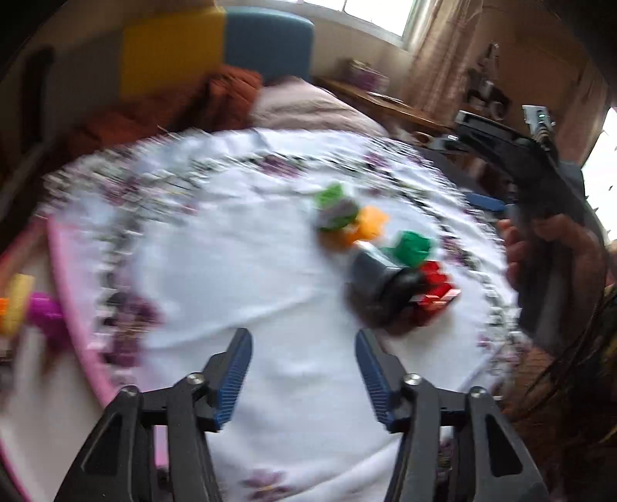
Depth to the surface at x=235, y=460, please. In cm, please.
11.2

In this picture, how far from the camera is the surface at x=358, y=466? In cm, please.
12.2

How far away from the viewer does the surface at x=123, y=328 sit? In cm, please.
14.6

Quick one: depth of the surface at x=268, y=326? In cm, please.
18.0

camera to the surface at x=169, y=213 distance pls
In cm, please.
22.4

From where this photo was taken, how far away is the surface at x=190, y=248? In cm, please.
20.5

